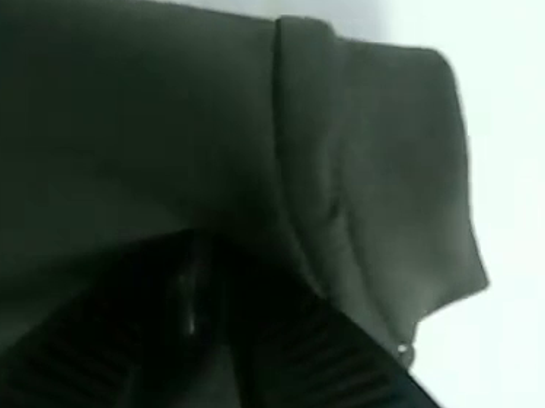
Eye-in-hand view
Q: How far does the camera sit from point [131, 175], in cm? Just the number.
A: 12.6
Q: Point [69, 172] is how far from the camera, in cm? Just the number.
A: 12.3
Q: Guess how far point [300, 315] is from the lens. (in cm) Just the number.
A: 11.1
